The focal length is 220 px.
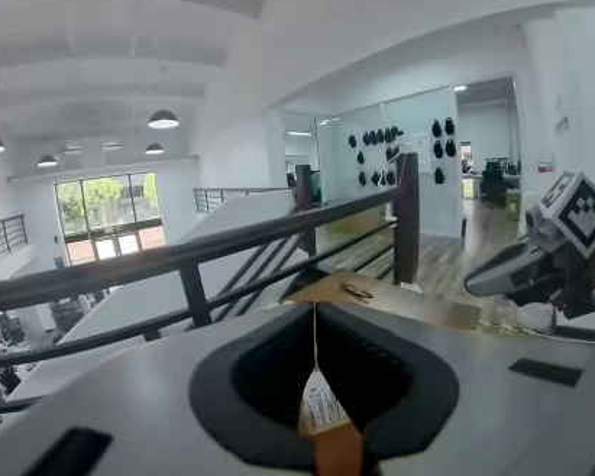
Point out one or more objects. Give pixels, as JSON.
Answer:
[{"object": "card stand", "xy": [322, 405]}]

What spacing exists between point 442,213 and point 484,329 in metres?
2.30

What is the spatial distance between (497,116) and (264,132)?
582.6cm

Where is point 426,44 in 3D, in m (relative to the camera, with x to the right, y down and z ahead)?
(1.028, -1.503, 1.138)

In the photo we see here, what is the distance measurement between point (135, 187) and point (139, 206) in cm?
55.0

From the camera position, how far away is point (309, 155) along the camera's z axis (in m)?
4.35

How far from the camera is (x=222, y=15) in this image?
2.19 m

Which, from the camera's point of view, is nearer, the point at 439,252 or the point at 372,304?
the point at 372,304

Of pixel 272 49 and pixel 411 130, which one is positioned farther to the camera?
pixel 411 130

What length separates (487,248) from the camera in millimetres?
2420

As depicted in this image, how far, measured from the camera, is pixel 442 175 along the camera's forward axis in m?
2.88

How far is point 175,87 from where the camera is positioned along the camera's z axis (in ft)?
13.02

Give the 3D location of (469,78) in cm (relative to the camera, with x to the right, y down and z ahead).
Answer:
(245.1, -215.2, 203.1)

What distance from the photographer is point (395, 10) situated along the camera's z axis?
105.4 cm

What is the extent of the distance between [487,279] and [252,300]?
8.109 ft

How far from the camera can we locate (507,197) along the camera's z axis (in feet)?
10.50

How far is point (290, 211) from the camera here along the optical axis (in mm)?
2771

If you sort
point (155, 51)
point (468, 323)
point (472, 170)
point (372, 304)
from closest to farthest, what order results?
1. point (468, 323)
2. point (372, 304)
3. point (155, 51)
4. point (472, 170)
